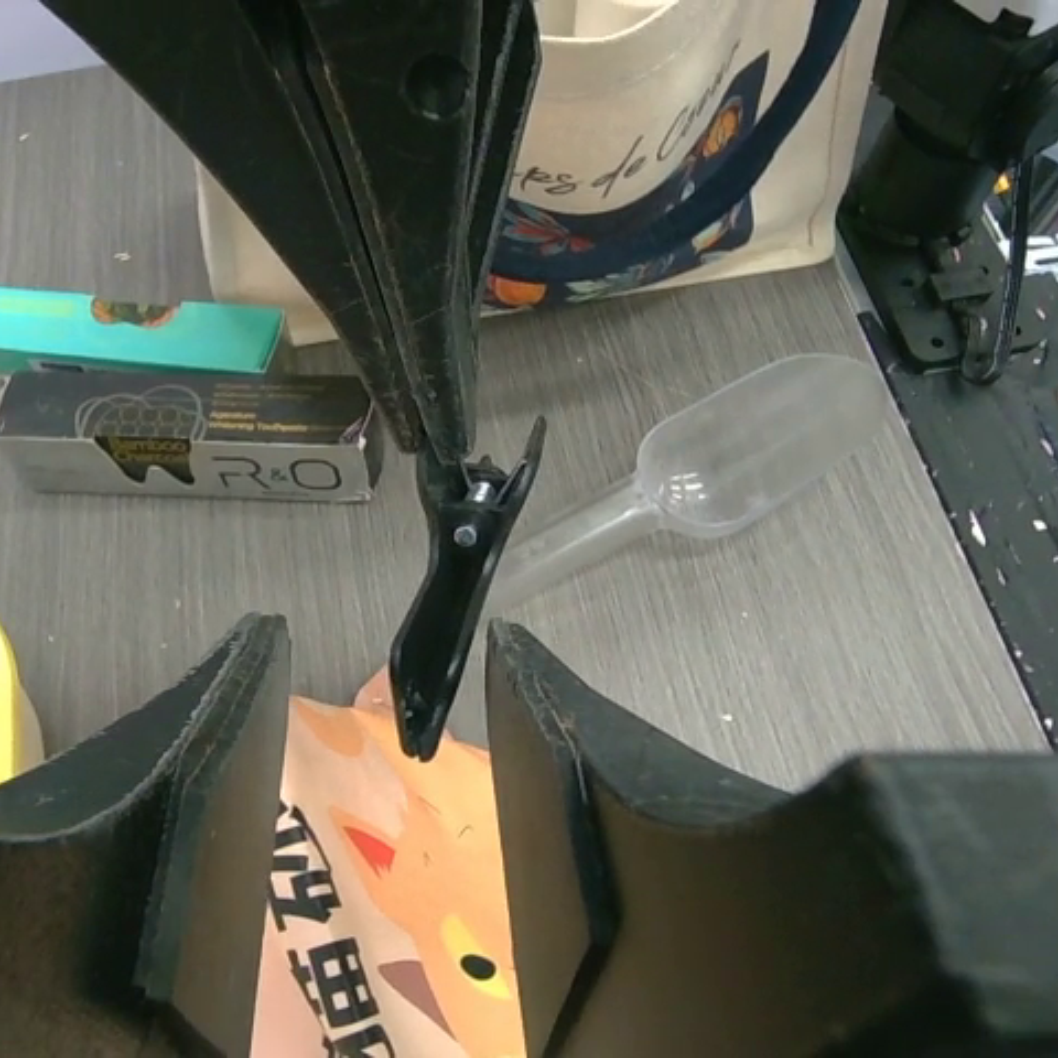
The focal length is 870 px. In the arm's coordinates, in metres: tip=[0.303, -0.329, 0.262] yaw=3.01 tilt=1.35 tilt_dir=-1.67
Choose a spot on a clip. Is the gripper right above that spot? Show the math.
Clip: pixel (450, 596)
Going straight down, the gripper lands at: (385, 639)
Gap right in the image ≈ 0.011 m
Gap up in the image ≈ 0.009 m
Image right, in the arm's axes = (cos(yaw), sin(yaw)) = (cos(3.01), sin(3.01)) = (-0.991, 0.131)
Image up, in the arm's axes = (-sin(yaw), cos(yaw)) = (-0.131, -0.991)
Move = gap right · image right + gap up · image up = 0.011 · (-0.991, 0.131) + 0.009 · (-0.131, -0.991) = (-0.012, -0.007) m
Target = tip + move = (0.303, -0.329) + (-0.012, -0.007) = (0.291, -0.336) m
Distance to move = √((-0.012)² + (-0.007)²) = 0.014 m
Lined up (within 0.02 m)? 0.014 < 0.02, so yes
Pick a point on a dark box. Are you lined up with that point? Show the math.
Dark box: pixel (186, 435)
Going straight down, the gripper lands at: (385, 639)
Gap right in the image ≈ -0.122 m
Gap up in the image ≈ 0.174 m
Image right, in the arm's axes = (cos(yaw), sin(yaw)) = (cos(3.01), sin(3.01)) = (-0.991, 0.131)
Image up, in the arm's axes = (-sin(yaw), cos(yaw)) = (-0.131, -0.991)
Move = gap right · image right + gap up · image up = -0.122 · (-0.991, 0.131) + 0.174 · (-0.131, -0.991) = (0.098, -0.188) m
Target = tip + move = (0.303, -0.329) + (0.098, -0.188) = (0.401, -0.517) m
Distance to move = √(0.098² + (-0.188)²) = 0.212 m
Lined up (within 0.02 m)? 0.212 ≥ 0.02, so no
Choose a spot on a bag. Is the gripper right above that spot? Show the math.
Bag: pixel (382, 882)
Going straight down, the gripper lands at: (385, 639)
Gap right in the image ≈ -0.015 m
Gap up in the image ≈ -0.031 m
Image right, in the arm's axes = (cos(yaw), sin(yaw)) = (cos(3.01), sin(3.01)) = (-0.991, 0.131)
Image up, in the arm's axes = (-sin(yaw), cos(yaw)) = (-0.131, -0.991)
Move = gap right · image right + gap up · image up = -0.015 · (-0.991, 0.131) + (-0.031) · (-0.131, -0.991) = (0.019, 0.029) m
Target = tip + move = (0.303, -0.329) + (0.019, 0.029) = (0.322, -0.300) m
Distance to move = √(0.019² + 0.029²) = 0.035 m
Lined up (within 0.02 m)? 0.035 ≥ 0.02, so no
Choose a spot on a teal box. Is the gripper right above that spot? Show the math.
Teal box: pixel (106, 331)
Going straight down, the gripper lands at: (385, 639)
Gap right in the image ≈ -0.169 m
Gap up in the image ≈ 0.237 m
Image right, in the arm's axes = (cos(yaw), sin(yaw)) = (cos(3.01), sin(3.01)) = (-0.991, 0.131)
Image up, in the arm's axes = (-sin(yaw), cos(yaw)) = (-0.131, -0.991)
Move = gap right · image right + gap up · image up = -0.169 · (-0.991, 0.131) + 0.237 · (-0.131, -0.991) = (0.136, -0.257) m
Target = tip + move = (0.303, -0.329) + (0.136, -0.257) = (0.439, -0.586) m
Distance to move = √(0.136² + (-0.257)²) = 0.291 m
Lined up (within 0.02 m)? 0.291 ≥ 0.02, so no
